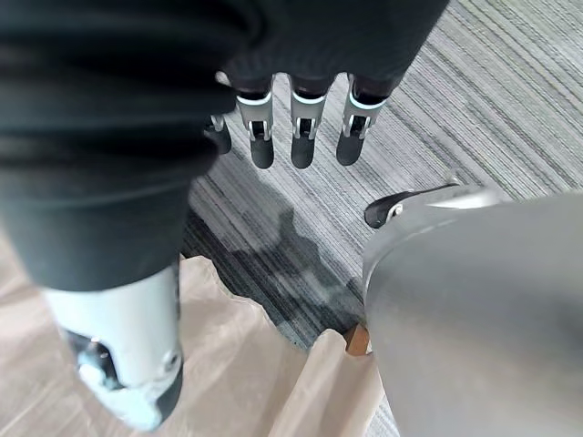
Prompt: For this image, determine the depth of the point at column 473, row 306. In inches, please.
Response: 4.7 inches

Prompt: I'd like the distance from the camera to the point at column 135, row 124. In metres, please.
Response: 0.049 metres

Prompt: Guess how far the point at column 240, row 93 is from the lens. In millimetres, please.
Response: 118 millimetres

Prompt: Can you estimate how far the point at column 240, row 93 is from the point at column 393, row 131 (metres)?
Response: 0.520 metres

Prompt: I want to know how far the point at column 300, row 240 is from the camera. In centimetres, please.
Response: 63.6 centimetres

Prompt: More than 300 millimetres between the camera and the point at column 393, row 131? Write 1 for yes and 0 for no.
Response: 1

